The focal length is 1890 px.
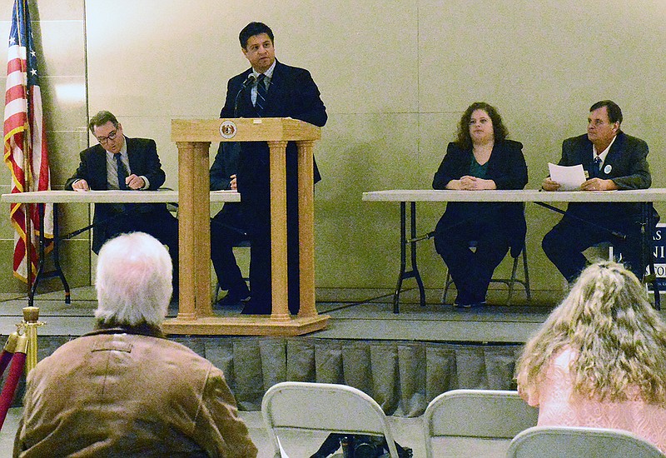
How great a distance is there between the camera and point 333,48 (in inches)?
554

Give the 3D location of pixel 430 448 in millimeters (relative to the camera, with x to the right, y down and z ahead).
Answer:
(280, 629, 5426)

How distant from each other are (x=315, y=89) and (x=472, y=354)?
6.38 feet

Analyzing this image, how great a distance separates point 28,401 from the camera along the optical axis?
14.2 ft

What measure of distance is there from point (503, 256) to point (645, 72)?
96.6 inches

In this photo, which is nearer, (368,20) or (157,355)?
(157,355)

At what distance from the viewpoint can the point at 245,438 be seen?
14.5ft

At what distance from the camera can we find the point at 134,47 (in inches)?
578

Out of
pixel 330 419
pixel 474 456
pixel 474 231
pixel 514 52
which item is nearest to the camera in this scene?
pixel 330 419

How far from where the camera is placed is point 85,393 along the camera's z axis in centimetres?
418

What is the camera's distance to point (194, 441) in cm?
428

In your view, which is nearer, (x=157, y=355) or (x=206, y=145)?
(x=157, y=355)

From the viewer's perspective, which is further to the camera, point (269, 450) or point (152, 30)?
point (152, 30)

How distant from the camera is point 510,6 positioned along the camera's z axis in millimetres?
13578

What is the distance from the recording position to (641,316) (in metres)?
5.11

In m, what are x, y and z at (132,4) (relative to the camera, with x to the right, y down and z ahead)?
(-1.56, -1.74, 14.70)

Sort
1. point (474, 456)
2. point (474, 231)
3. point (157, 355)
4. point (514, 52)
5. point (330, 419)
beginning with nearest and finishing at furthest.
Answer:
point (157, 355) → point (330, 419) → point (474, 456) → point (474, 231) → point (514, 52)

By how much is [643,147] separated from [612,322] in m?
6.20

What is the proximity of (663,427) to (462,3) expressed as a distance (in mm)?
9081

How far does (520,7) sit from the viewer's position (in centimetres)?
1355

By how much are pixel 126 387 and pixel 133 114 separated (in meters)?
10.6

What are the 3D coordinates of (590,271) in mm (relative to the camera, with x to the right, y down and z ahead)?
(716, 119, 5262)

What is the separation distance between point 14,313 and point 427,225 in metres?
3.83
